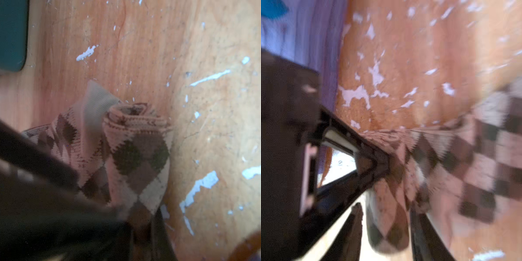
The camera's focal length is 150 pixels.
Query: you're the gripper. is the beige argyle sock at (137, 153) less than 0.096 meters from your fingertips?
Result: Yes
